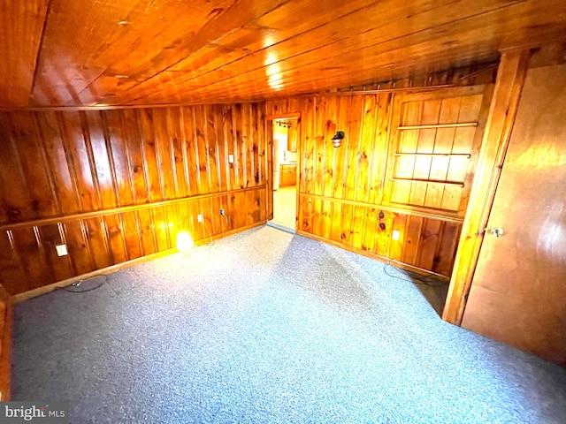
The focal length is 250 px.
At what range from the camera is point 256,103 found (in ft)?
13.5

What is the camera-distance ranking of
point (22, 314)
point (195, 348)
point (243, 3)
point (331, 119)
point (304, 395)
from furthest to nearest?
point (331, 119) > point (22, 314) > point (195, 348) > point (304, 395) > point (243, 3)

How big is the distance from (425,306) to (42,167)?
4065 millimetres

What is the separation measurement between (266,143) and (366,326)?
333 centimetres

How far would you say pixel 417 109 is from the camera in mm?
2707

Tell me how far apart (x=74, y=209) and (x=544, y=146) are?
13.7 feet

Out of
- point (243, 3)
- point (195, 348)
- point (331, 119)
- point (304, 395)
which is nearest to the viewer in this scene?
point (243, 3)

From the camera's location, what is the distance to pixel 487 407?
1495 mm

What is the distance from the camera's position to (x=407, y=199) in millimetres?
2969

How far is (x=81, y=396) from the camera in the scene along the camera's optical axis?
1.55 m

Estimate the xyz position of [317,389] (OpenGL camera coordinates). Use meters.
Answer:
(0.23, -1.15, -1.60)

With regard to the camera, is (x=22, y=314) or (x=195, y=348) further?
(x=22, y=314)

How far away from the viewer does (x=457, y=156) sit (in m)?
2.53

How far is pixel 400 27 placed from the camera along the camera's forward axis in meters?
1.07

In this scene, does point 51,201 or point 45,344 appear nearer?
point 45,344

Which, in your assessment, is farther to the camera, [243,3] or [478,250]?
[478,250]

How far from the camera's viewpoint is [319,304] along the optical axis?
2.43 meters

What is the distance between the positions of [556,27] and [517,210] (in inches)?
42.8

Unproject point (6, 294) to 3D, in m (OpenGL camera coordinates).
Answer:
(-2.74, -0.82, -2.44)

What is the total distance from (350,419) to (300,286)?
1.38 m

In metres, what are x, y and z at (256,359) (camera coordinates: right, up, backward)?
(-0.20, -1.09, -1.82)

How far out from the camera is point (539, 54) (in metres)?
1.54

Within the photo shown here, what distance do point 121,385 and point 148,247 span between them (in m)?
2.01
